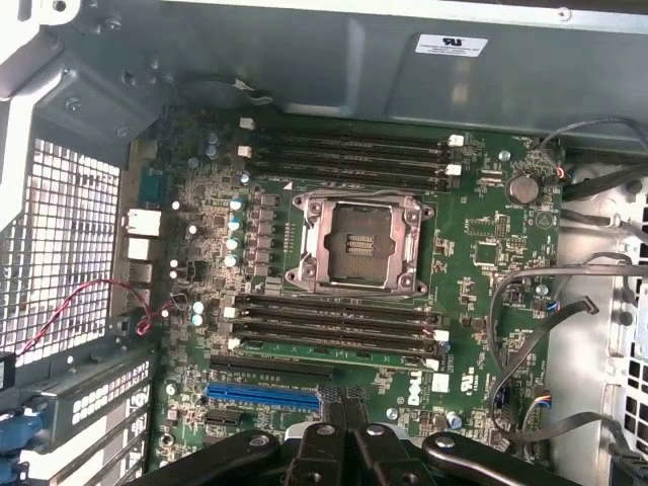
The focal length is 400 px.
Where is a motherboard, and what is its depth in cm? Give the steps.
Position in the image: (338, 252)
Edge pixels: (150, 289), (491, 289)
Apparent size = 491 − 150 = 341 px
Actual size ≈ 25.0 cm
Distance from the camera = focal length × actual size ÷ apparent size = 400 × 25.0 ÷ 341 = 29.3 cm
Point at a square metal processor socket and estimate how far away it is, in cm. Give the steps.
Position in the image: (358, 237)
Edge pixels: (358, 292), (361, 193)
Apparent size = √((361 − 358)² + (292 − 193)²) = 99 px
Actual size ≈ 7.2 cm
Distance from the camera = focal length × actual size ÷ apparent size = 400 × 7.2 ÷ 99 = 29.1 cm
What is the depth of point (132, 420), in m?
0.271
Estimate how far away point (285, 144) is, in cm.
29.4
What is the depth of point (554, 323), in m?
0.268
